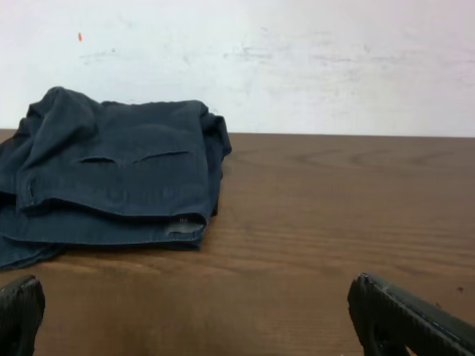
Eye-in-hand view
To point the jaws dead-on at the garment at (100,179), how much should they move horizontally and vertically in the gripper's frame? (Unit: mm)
91 mm to the left and 65 mm down
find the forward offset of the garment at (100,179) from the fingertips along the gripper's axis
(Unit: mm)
203 mm
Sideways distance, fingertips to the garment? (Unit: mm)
91 mm to the left
